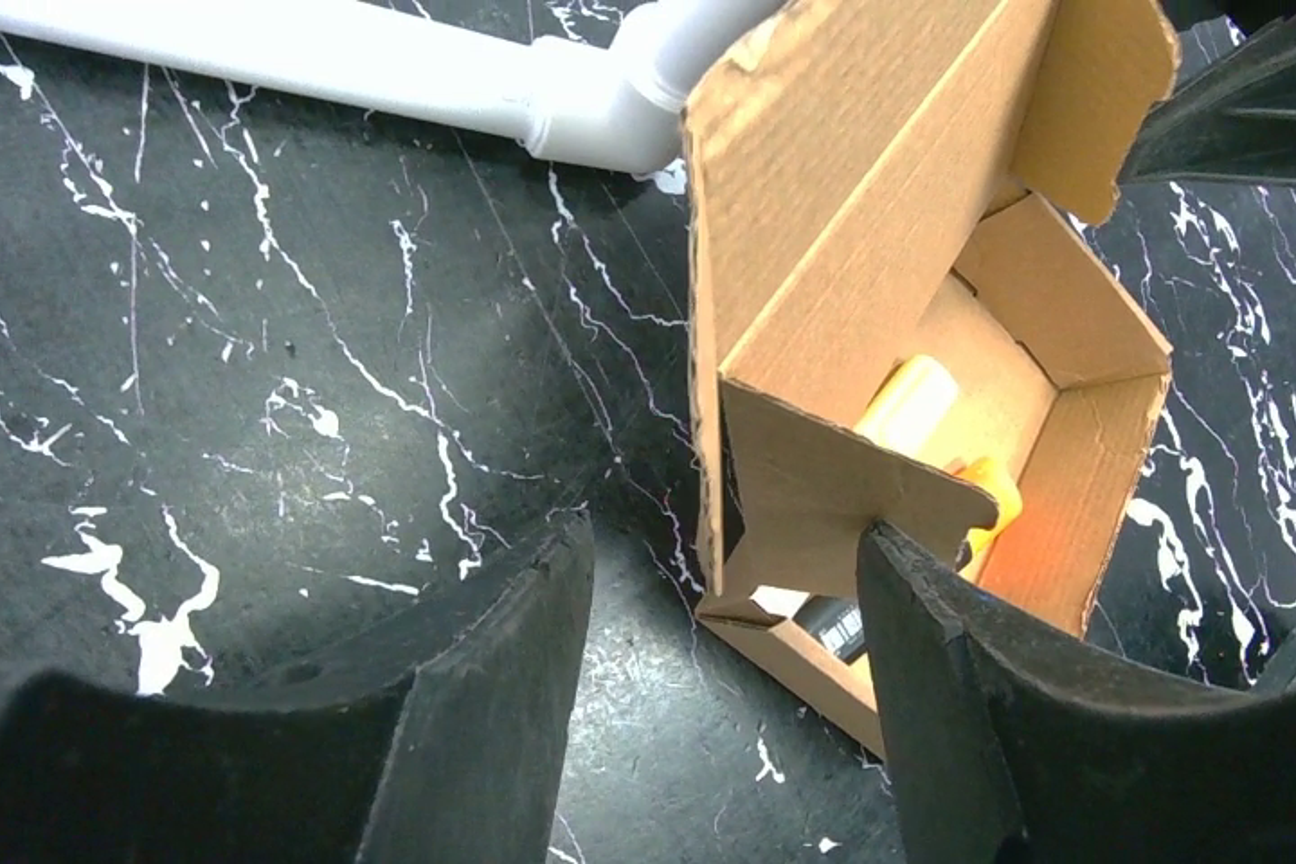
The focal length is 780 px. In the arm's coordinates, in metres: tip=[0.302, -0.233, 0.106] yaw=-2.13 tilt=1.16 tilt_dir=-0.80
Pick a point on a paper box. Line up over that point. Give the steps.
Paper box: pixel (1021, 76)
Where the gripper would land: (577, 560)
Offset right in the picture ≈ 0.096 m
Offset up in the picture ≈ 0.135 m
Picture right, in the arm's axes = (cos(yaw), sin(yaw)) = (cos(-2.13), sin(-2.13)) = (-0.531, -0.848)
Picture up, in the arm's axes = (-sin(yaw), cos(yaw)) = (0.848, -0.531)
Move = offset right × picture right + offset up × picture up = 0.096 × (-0.531, -0.848) + 0.135 × (0.848, -0.531) = (0.064, -0.153) m
Goal = tip + move = (0.302, -0.233) + (0.064, -0.153) = (0.366, -0.386) m
Distance to move = √(0.064² + (-0.153)²) = 0.166 m
Lined up before the move (within 0.02 m)? 0.166 ≥ 0.02, so no
